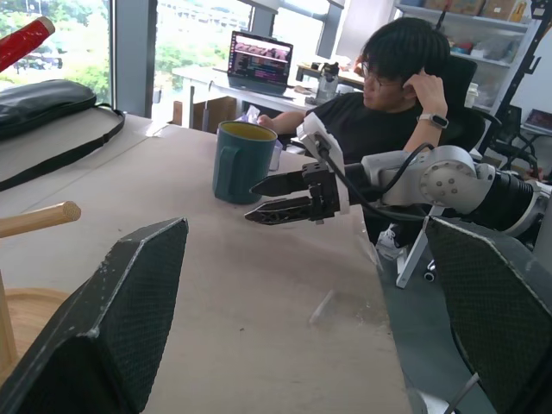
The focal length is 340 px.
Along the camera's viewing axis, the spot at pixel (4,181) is 0.39 m out.
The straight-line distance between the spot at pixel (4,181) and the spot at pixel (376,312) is 0.43 m.
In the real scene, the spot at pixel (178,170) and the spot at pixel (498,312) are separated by 0.49 m, point to point.
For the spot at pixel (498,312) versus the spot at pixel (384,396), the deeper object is the spot at pixel (384,396).
